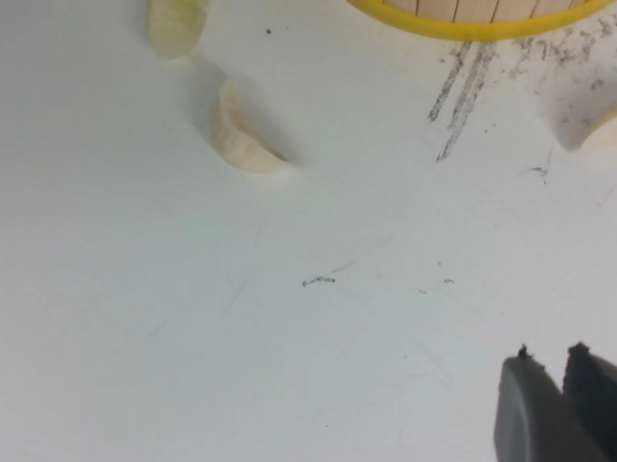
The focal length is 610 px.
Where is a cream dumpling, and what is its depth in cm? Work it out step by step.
Position in the image: (238, 136)
Opposite edges: (215, 103), (264, 173)
Apparent size = √((264 − 215)² + (173 − 103)²) = 85 px
Actual size ≈ 4.3 cm
Distance = focal length × actual size ÷ apparent size = 610 × 4.3 ÷ 85 = 30.9 cm
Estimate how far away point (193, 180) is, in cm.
32.0
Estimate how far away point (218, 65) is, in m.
0.332
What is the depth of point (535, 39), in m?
0.318
